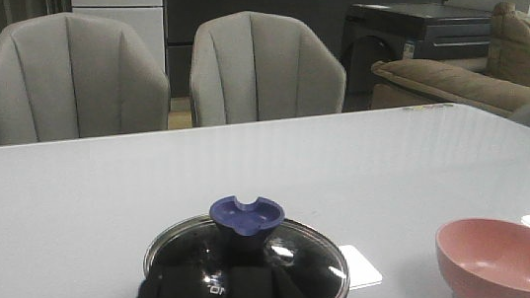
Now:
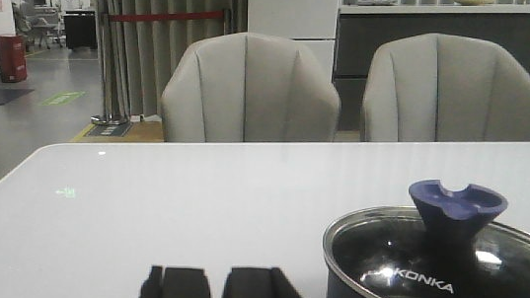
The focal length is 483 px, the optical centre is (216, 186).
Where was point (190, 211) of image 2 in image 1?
[22, 228]
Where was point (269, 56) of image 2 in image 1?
[94, 39]
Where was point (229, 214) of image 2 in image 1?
[63, 225]
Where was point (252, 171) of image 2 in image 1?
[84, 172]
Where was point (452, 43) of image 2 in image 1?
[263, 21]
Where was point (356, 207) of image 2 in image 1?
[185, 200]
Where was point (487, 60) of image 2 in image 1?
[293, 37]
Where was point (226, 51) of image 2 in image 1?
[46, 35]
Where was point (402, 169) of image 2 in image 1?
[224, 154]
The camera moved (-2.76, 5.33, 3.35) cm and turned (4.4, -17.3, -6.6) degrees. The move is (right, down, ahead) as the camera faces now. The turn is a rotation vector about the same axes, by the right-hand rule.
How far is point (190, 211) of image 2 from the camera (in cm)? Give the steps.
Same point in image 1: (22, 228)
Lens distortion: small
Corrected for the turn = (22, 228) rotated by (-4.4, 17.3, 6.6) degrees = (171, 248)
Disparity in y = 248 - 211 = 37 px
Pixels from centre = 248 - 186 = 62 px
Depth = (focal length * move down - pixels from centre * move ahead) / disparity = (483 * 5.33 - 62 * 3.35) / 37 = (2574.39 - 207.7) / 37 = 2366.69 / 37 = 64.0 cm
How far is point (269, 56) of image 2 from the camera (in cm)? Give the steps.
Same point in image 1: (94, 39)
Lens distortion: small
Corrected for the turn = (94, 39) rotated by (-4.4, 17.3, 6.6) degrees = (258, 78)
Disparity in y = 78 - 56 = 22 px
Pixels from centre = 78 - 186 = -108 px
Depth = (focal length * move down - pixels from centre * move ahead) / disparity = (483 * 5.33 - (-108) * 3.35) / 22 = (2574.39 - (-361.8)) / 22 = 2936.19 / 22 = 133.5 cm
